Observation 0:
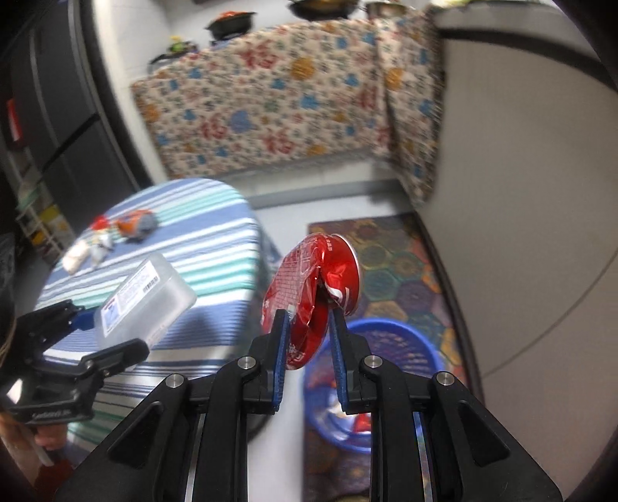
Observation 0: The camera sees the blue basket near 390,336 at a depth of 17 inches.
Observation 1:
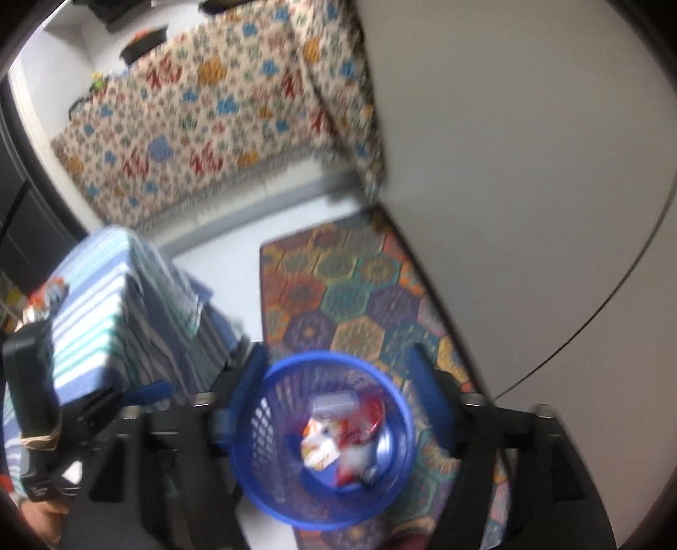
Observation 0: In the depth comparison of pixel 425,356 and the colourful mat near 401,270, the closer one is pixel 425,356.
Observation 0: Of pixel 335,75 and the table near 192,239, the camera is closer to the table near 192,239.
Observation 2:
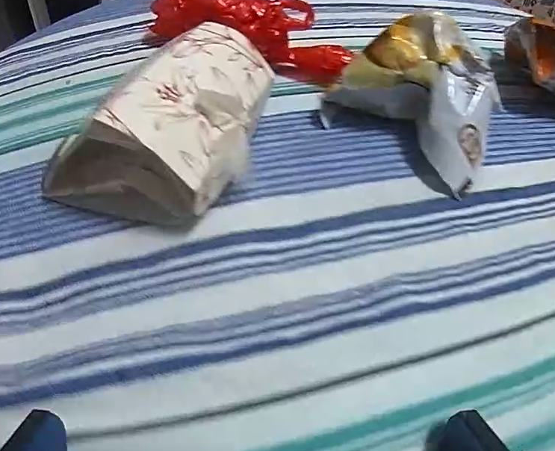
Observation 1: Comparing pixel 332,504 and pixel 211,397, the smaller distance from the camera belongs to pixel 211,397.
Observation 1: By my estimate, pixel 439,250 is 18 inches from the camera.
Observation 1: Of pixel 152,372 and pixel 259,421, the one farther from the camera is pixel 259,421.
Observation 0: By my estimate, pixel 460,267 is 21 inches from the camera.
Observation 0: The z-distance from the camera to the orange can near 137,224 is 13 inches.
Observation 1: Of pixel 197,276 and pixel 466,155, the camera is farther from pixel 197,276.
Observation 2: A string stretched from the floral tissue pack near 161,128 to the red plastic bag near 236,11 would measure 5 inches.
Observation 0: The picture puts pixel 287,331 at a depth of 4 inches.
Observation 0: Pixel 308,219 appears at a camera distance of 41 inches.
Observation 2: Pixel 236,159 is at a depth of 6 inches.
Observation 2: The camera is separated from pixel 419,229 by 6 inches.
